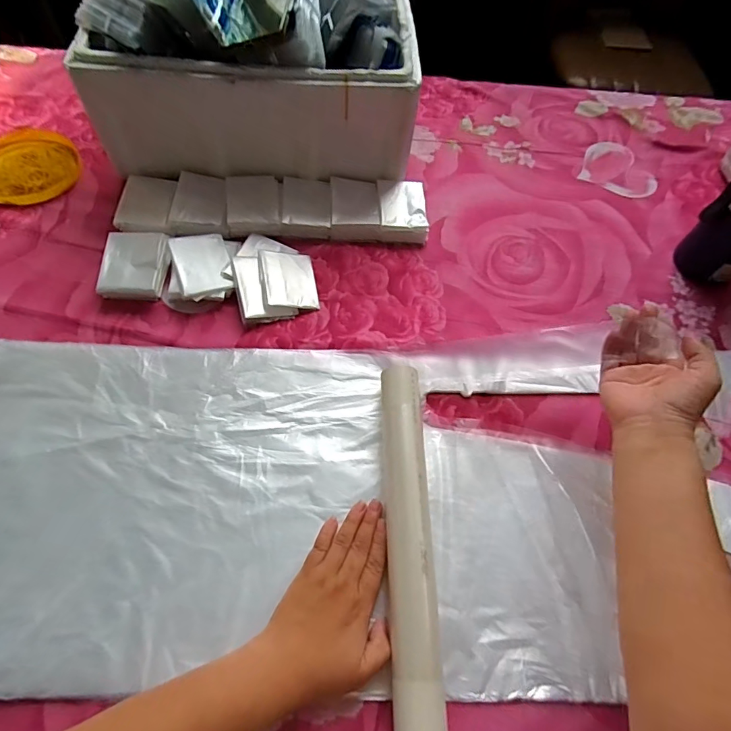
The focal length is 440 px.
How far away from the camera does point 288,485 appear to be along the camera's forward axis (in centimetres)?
42.4

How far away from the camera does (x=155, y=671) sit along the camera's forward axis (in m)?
0.347

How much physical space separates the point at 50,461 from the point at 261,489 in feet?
0.659

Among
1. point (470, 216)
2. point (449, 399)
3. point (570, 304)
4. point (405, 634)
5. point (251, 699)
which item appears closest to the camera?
point (251, 699)

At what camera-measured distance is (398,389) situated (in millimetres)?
441

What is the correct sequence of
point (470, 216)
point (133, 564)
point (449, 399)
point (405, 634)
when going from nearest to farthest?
1. point (405, 634)
2. point (133, 564)
3. point (449, 399)
4. point (470, 216)

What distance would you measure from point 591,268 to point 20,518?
2.239 ft

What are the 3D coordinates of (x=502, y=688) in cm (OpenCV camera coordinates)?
(11.0, 25.9, 35.3)

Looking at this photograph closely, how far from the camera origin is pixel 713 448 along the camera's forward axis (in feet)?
1.508

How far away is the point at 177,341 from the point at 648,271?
0.594 metres

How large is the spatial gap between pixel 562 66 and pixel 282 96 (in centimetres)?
105.8

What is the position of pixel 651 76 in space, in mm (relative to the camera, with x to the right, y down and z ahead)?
(757, -764, 1164)

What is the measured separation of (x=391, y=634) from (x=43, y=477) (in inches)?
13.55

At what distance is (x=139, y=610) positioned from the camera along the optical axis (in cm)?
36.6

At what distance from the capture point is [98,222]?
57.9cm

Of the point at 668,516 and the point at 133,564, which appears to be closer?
the point at 668,516

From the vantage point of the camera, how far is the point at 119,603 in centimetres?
36.7

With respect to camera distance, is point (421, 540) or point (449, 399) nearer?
point (421, 540)

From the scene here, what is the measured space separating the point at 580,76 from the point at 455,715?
1.413 metres

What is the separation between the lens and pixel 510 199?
2.064 ft

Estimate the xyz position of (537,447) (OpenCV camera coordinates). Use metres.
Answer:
(0.175, 0.084, 0.449)

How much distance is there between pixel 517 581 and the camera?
1.286 ft

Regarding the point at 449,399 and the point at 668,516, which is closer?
the point at 668,516
